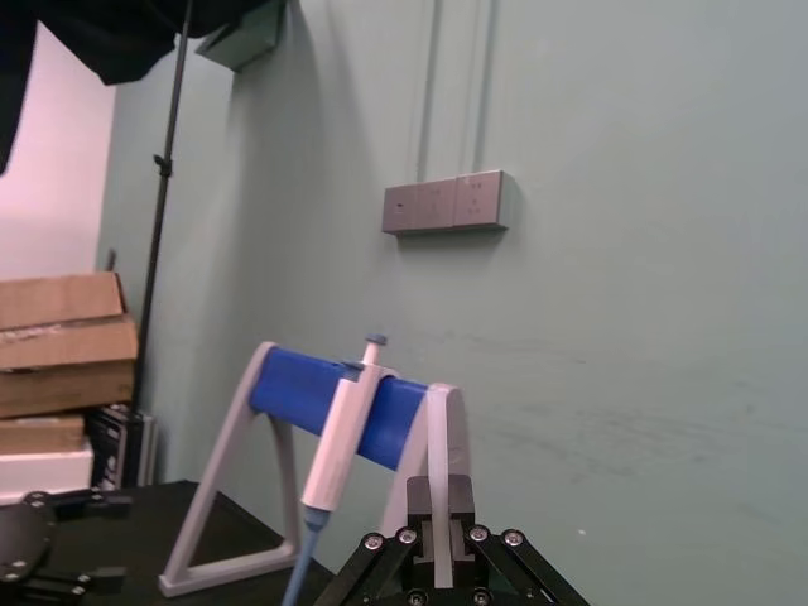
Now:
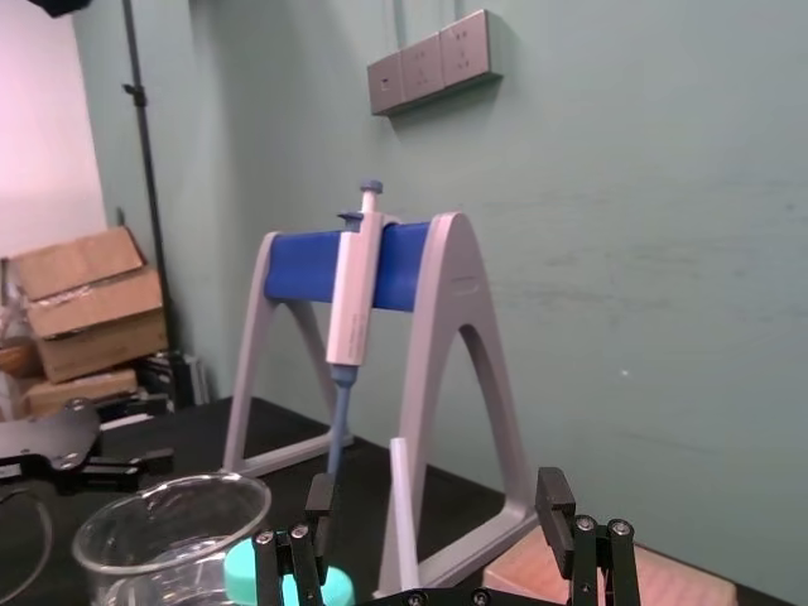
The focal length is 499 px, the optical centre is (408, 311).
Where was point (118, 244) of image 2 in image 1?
[103, 288]
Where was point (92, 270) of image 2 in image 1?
[69, 310]
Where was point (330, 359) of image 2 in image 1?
[305, 500]
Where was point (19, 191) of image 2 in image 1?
[18, 215]
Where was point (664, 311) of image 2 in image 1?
[627, 480]
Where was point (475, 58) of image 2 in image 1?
[485, 208]
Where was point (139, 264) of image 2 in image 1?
[119, 312]
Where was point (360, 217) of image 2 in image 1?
[361, 368]
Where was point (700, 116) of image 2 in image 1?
[677, 308]
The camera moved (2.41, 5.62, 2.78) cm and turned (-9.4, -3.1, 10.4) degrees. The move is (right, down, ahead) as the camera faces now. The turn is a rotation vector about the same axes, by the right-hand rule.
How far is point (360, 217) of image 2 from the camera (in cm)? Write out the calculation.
Match in image 1: (361, 368)
Lens distortion: small
Without the rotation = (361, 368) rotated by (9.4, 3.1, -10.4) degrees = (392, 291)
Shift in y = 291 − 217 = 74 px
Pixels from centre = 291 − 311 = -20 px
Depth = (focal length × move down − pixels from centre × move ahead) ÷ shift = (499 × 5.62 − (-20) × 2.78) ÷ 74 = (2804.38 − (-55.6)) ÷ 74 = 2859.98 ÷ 74 = 38.6 cm
